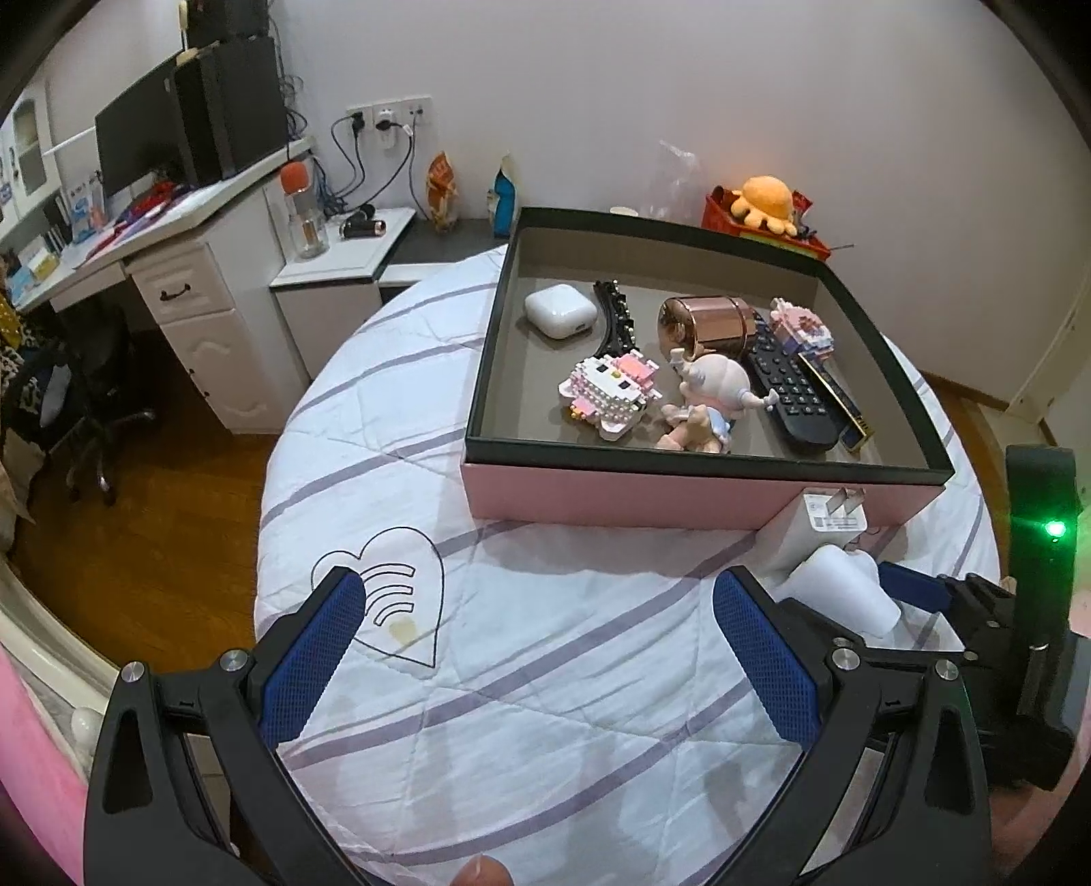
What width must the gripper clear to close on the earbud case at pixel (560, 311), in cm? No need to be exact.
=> 5 centimetres
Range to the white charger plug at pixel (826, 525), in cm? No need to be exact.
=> 15 centimetres
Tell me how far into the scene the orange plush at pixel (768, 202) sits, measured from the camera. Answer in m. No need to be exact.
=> 0.80 metres
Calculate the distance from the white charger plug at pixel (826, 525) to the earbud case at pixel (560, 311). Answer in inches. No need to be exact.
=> 8 inches
